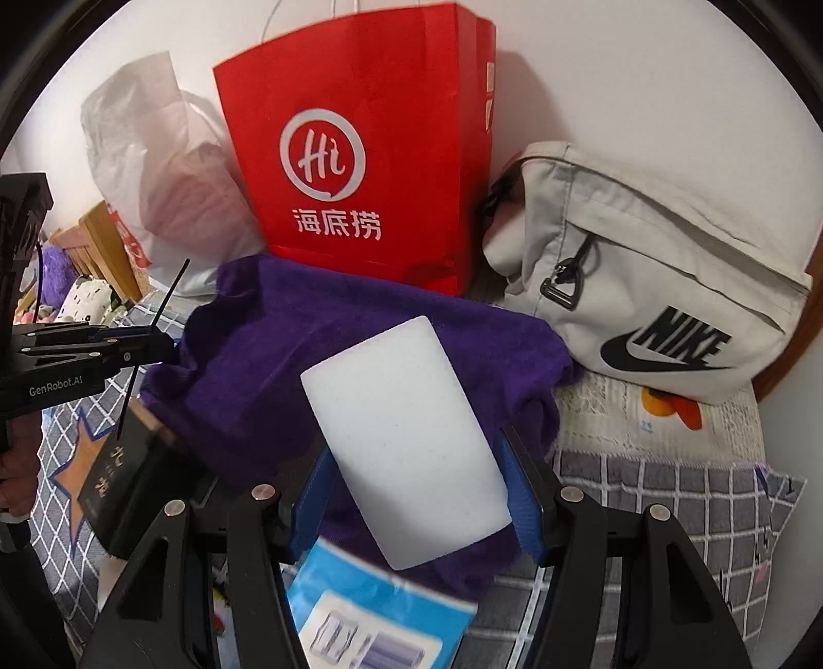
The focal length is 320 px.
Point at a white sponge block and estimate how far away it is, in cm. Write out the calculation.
Position in the image: (407, 438)
Edges: (343, 477), (475, 415)
Apparent size = √((475 - 343)² + (477 - 415)²) = 146 px
Physical size ≈ 4.8 cm
Distance = focal length × physical size / apparent size = 320 × 4.8 / 146 = 10.5 cm
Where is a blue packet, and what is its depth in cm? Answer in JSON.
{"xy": [371, 613], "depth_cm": 10.9}
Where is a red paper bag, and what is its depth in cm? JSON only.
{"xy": [360, 155], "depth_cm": 20.3}
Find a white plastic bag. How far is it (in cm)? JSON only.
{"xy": [170, 196], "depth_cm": 22.8}
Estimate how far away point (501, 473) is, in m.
0.099
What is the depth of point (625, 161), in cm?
22.5
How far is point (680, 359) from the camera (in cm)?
19.8
